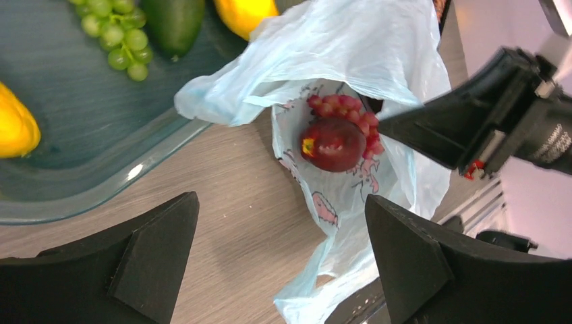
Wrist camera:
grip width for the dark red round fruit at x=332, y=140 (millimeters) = 84
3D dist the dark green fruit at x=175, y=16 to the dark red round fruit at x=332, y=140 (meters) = 0.214
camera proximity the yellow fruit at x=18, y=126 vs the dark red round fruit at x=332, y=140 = yellow fruit
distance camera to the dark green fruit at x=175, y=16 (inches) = 10.8
